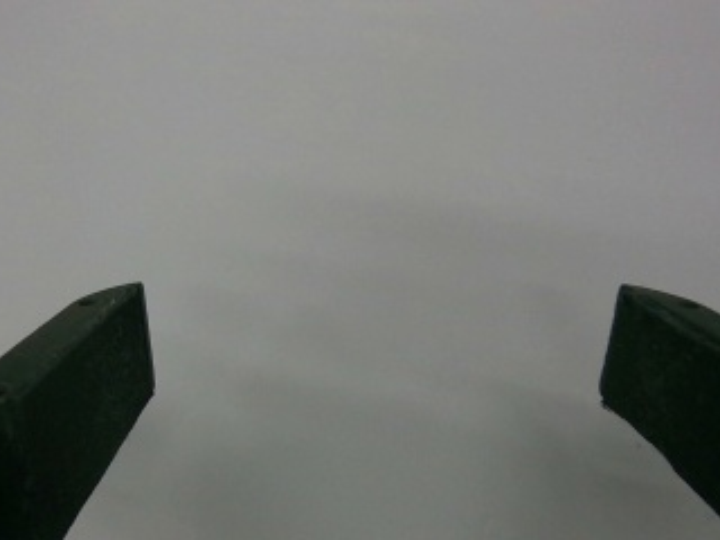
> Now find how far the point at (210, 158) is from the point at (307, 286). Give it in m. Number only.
0.065
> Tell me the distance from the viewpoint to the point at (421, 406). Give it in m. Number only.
0.115
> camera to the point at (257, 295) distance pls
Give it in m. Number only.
0.132
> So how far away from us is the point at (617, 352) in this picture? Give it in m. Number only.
0.089
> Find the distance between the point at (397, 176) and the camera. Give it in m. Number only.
0.160
